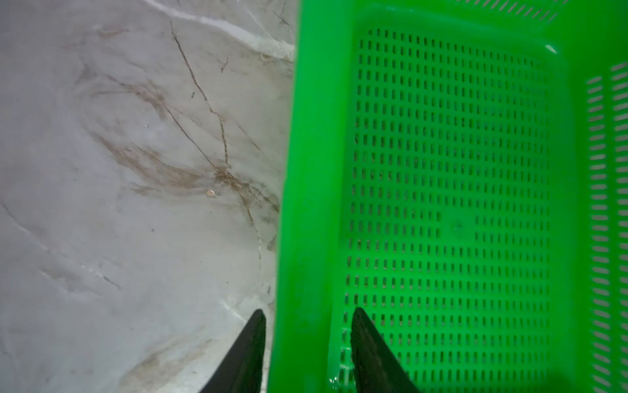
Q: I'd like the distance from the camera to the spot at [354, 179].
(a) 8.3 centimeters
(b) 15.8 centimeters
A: (b) 15.8 centimeters
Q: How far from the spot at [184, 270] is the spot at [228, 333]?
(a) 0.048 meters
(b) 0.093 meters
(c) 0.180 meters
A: (a) 0.048 meters
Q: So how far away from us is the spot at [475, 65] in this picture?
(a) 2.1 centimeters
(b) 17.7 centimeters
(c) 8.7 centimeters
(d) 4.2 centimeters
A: (b) 17.7 centimeters
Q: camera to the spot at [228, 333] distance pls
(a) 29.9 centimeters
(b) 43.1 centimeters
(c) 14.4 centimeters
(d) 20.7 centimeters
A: (c) 14.4 centimeters
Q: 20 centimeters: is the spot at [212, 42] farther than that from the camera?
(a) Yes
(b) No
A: (b) No
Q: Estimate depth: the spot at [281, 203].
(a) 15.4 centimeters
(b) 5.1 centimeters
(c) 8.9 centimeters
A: (a) 15.4 centimeters
